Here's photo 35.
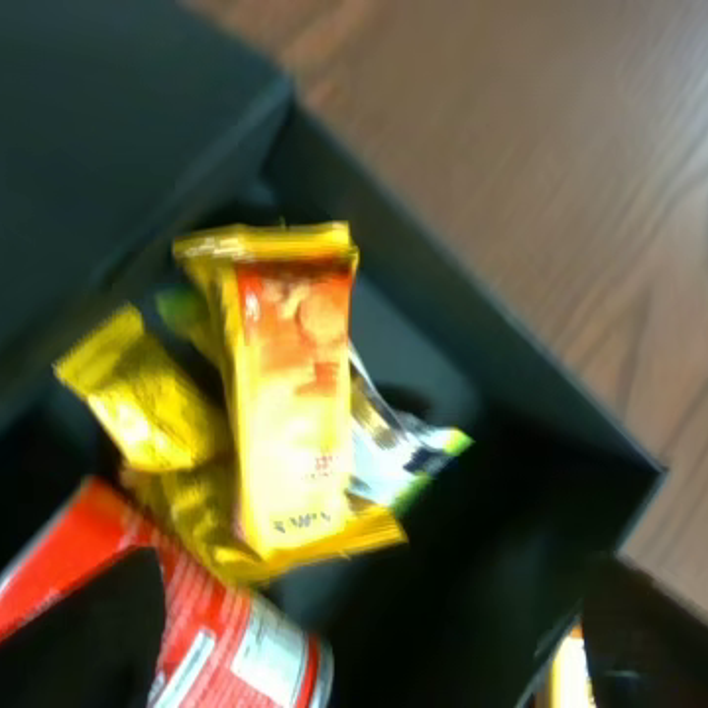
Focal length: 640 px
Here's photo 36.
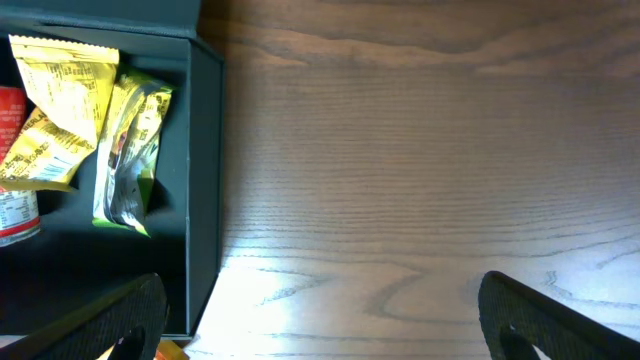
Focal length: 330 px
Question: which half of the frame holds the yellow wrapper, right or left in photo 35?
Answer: Left

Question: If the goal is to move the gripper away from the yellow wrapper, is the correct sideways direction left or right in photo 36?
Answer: Right

